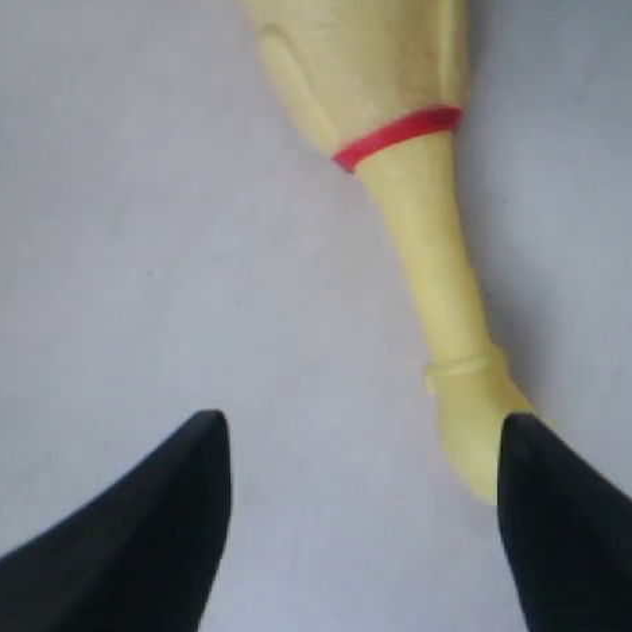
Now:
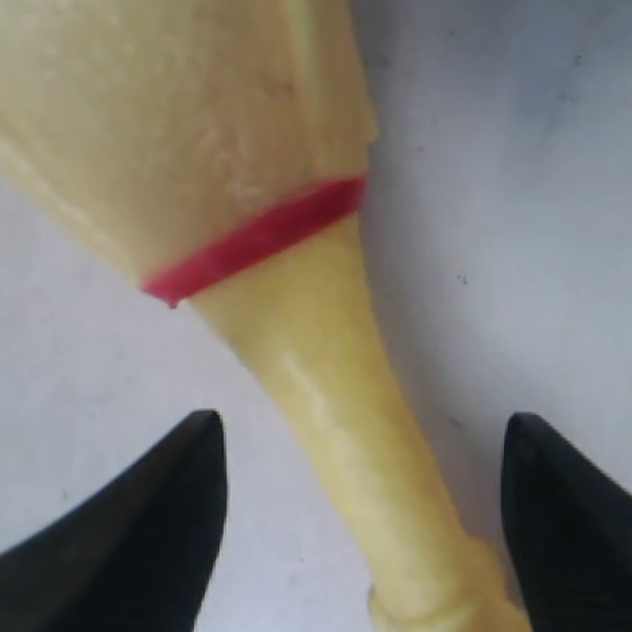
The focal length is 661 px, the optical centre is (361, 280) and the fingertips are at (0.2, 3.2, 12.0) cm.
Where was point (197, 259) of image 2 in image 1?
[371, 133]
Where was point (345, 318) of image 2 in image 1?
[441, 183]
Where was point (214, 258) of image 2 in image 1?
[380, 134]
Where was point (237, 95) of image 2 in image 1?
[410, 53]
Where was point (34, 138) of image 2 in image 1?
[310, 62]
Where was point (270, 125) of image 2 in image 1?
[423, 72]
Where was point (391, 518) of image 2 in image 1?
[448, 300]
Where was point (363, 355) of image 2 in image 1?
[446, 207]
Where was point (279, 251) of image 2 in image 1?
[414, 137]
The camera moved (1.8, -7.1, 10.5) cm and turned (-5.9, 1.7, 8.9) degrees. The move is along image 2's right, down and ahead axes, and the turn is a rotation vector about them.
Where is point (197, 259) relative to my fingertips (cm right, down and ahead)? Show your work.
Match in image 1: (371, 133)
Lens distortion: small
Without the rotation = (371, 133) rotated by (5.9, -1.7, -8.9) degrees = (323, 62)
Disparity in y = 62 - 259 = -197 px
Pixels from centre = 62 - 280 = -218 px
Depth = (focal length * move down - pixels from centre * move ahead) / disparity = (661 * (-7.1) - (-218) * 10.5) / (-197) = (-4693.1 - (-2289)) / (-197) = -2404.1 / (-197) = 12.2 cm
Right of the camera = (x - centre x) * depth / focal length = (197 - 361) * 12.2 / 661 = -3.0 cm
Down from the camera = (y - centre y) * depth / focal length = (259 - 280) * 12.2 / 661 = -0.4 cm
Offset = (right, down, depth) - fingertips = (-3.0, -0.4, 12.2) - (0.2, 3.2, 12.0) = (-3.2, -3.6, 0.2) cm
Between the fingers? no
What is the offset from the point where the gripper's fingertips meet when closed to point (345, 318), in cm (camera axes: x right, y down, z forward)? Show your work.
Match in image 1: (441, 183)
Lens distortion: small
Without the rotation = (441, 183) rotated by (5.9, -1.7, -8.9) degrees = (401, 103)
Disparity in y = 103 - 318 = -215 px
Pixels from centre = 103 - 280 = -177 px
Depth = (focal length * move down - pixels from centre * move ahead) / disparity = (661 * (-7.1) - (-177) * 10.5) / (-215) = (-4693.1 - (-1858.5)) / (-215) = -2834.6 / (-215) = 13.2 cm
Right of the camera = (x - centre x) * depth / focal length = (345 - 361) * 13.2 / 661 = -0.3 cm
Down from the camera = (y - centre y) * depth / focal length = (318 - 280) * 13.2 / 661 = 0.8 cm
Offset = (right, down, depth) - fingertips = (-0.3, 0.8, 13.2) - (0.2, 3.2, 12.0) = (-0.5, -2.4, 1.2) cm
Between the fingers? no
